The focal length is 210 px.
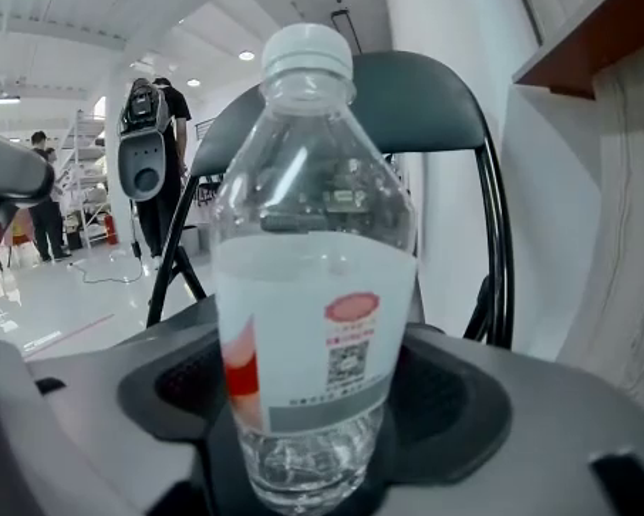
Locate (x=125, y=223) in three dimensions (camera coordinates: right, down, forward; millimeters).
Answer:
(-2799, -396, 2371)

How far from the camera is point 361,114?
22.9cm

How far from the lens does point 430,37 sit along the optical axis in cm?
39.1

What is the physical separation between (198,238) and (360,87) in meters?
1.926

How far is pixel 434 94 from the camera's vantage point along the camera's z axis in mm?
194

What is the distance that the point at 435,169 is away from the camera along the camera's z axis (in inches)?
25.93

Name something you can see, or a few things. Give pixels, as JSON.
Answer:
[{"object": "water bottle", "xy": [310, 289]}]

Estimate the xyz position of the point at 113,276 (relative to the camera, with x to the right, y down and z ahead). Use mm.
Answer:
(-1729, 220, 1363)

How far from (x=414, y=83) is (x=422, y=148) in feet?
0.295

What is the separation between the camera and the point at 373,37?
7.130ft

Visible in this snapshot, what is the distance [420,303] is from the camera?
3.086 ft

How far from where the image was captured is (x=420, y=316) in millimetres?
872

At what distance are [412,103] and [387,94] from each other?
3.5cm

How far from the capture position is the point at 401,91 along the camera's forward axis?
0.208m
